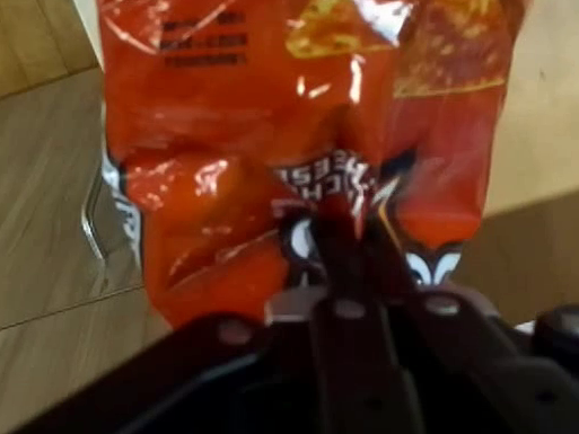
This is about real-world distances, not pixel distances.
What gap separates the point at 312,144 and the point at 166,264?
38mm

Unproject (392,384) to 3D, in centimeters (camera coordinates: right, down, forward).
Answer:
(1.2, 2.1, 10.5)

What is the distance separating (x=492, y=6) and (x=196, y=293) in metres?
0.079

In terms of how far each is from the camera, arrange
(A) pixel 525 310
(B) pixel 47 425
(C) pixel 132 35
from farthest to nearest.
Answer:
1. (A) pixel 525 310
2. (C) pixel 132 35
3. (B) pixel 47 425

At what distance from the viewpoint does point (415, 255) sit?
17.1 cm

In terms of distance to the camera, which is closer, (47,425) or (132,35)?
(47,425)

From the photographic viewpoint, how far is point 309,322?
0.128m

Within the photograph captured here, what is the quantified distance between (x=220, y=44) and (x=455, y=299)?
0.060 meters

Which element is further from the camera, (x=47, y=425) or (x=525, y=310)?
(x=525, y=310)

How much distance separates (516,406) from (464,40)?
8.0 centimetres

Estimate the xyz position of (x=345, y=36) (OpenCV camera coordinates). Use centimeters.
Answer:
(1.0, -3.2, 14.7)

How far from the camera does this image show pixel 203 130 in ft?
0.501

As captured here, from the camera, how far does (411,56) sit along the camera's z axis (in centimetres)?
15.7

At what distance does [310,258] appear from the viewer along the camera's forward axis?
158mm

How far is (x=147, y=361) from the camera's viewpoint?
0.375 feet

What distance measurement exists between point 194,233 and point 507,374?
71 mm

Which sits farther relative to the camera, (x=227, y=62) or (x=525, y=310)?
(x=525, y=310)

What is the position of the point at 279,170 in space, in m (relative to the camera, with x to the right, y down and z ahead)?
(-0.002, -0.009, 0.156)

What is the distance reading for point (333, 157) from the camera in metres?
0.155

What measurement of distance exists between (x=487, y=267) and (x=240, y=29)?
0.925 feet

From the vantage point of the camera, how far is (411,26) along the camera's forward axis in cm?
15.2

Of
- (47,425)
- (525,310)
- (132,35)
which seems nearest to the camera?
(47,425)

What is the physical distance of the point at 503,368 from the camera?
0.110 meters
